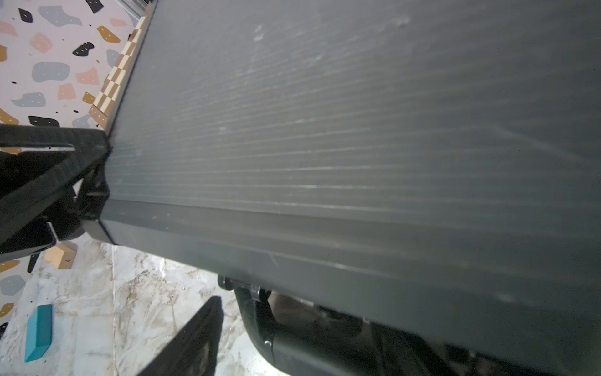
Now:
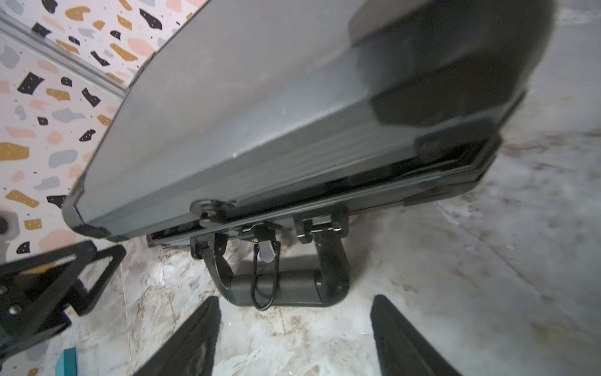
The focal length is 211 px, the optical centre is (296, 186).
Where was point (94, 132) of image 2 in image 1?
[92, 46]
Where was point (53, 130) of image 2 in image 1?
[39, 32]
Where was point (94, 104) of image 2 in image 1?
[94, 10]
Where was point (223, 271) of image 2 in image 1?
[263, 317]
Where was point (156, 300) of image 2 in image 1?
[153, 294]
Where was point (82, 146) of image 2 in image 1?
[77, 62]
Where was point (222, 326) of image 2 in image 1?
[243, 374]
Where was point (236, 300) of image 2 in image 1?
[277, 364]
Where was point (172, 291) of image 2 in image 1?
[176, 291]
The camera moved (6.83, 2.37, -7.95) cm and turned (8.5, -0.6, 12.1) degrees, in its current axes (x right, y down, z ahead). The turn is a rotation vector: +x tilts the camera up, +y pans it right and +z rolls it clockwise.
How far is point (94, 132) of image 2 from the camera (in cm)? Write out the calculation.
Same point in image 1: (92, 46)
Lens distortion: small, but non-square pixels can throw off triangulation
Depth ≈ 59.1 cm
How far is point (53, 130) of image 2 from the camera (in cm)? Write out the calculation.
Same point in image 1: (39, 32)
Lens distortion: small, but non-square pixels can throw off triangulation
Depth ≈ 52.8 cm
